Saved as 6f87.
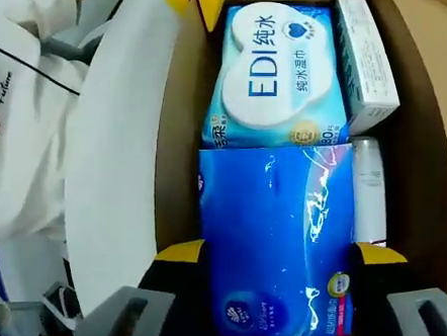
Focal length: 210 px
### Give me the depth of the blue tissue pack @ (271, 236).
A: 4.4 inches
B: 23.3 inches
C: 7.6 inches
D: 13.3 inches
A

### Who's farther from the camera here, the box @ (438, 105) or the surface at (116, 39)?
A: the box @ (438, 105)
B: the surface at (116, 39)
B

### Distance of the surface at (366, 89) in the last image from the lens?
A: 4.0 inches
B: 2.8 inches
A

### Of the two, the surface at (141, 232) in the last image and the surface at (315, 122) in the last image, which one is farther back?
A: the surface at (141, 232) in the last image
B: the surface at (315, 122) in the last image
A

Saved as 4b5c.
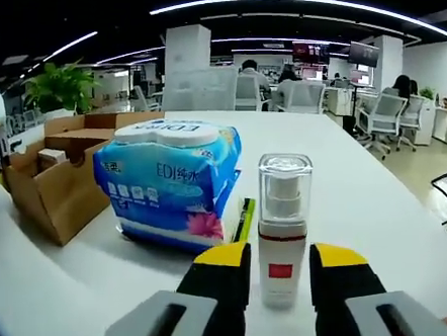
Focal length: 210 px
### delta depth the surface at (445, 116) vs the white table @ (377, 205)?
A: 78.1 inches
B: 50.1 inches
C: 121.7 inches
A

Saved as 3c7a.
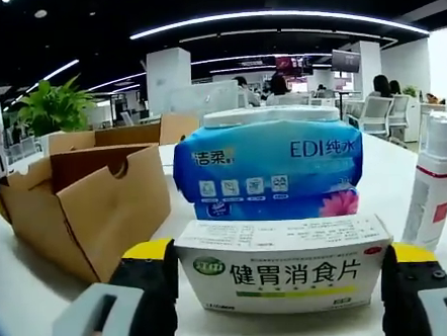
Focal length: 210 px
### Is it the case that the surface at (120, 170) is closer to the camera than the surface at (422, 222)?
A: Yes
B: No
B

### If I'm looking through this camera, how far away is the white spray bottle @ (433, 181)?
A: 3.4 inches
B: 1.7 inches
A

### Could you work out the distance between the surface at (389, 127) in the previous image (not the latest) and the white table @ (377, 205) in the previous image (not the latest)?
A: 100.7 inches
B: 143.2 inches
A

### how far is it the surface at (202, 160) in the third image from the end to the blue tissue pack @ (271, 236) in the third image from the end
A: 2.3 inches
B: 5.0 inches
A

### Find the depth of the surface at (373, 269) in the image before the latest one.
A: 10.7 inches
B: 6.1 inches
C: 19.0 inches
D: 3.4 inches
B

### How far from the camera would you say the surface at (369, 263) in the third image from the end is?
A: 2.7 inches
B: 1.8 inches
A

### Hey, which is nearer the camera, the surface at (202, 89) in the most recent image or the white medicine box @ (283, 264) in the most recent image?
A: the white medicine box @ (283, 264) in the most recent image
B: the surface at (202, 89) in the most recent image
A

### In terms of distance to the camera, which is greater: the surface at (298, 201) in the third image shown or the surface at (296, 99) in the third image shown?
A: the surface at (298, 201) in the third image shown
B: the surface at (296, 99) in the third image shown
B

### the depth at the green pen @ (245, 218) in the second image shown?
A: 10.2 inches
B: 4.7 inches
A

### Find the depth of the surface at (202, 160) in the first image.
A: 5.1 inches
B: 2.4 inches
A

